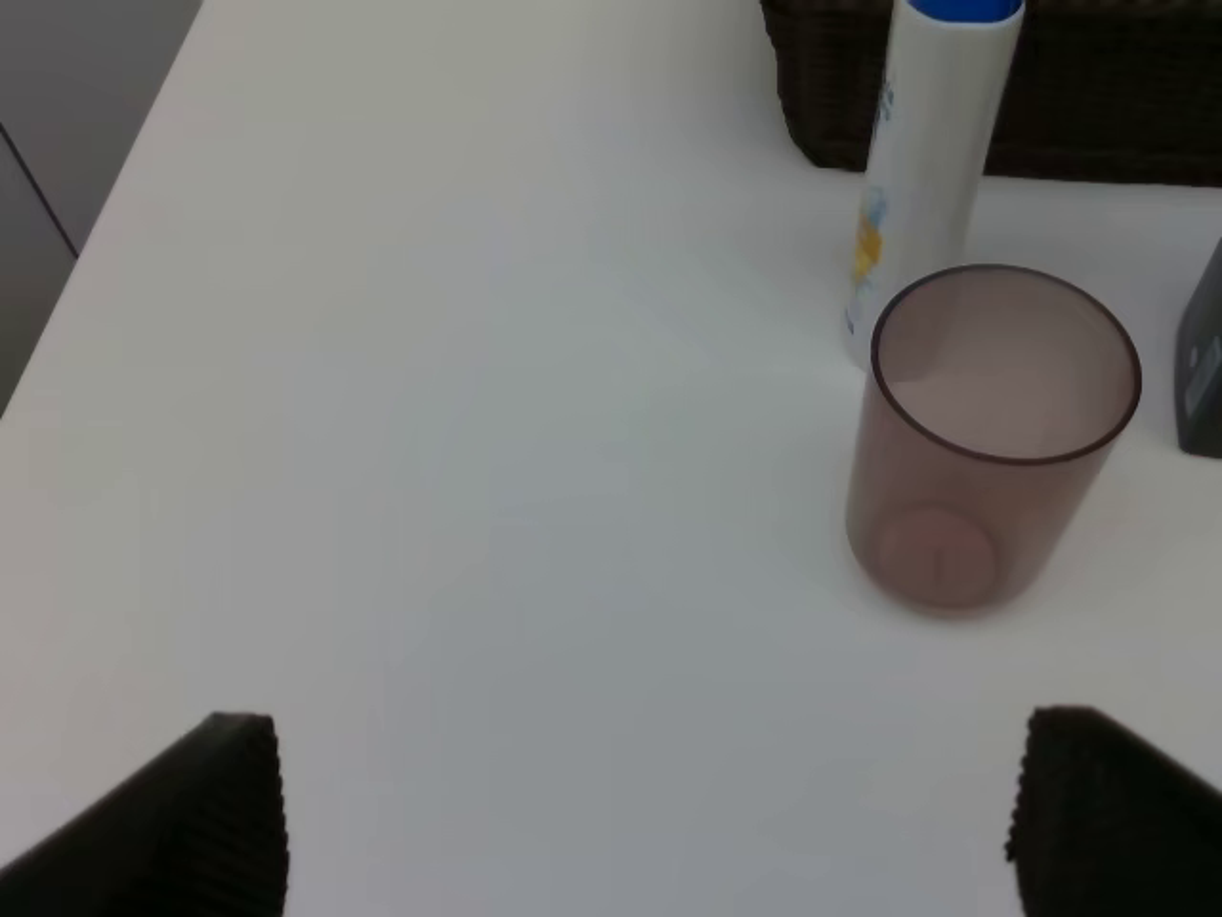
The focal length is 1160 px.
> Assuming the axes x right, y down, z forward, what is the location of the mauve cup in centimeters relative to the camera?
[12.4, -1.9, 36.8]
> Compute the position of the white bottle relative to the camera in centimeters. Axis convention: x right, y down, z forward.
[10.2, -12.1, 35.0]
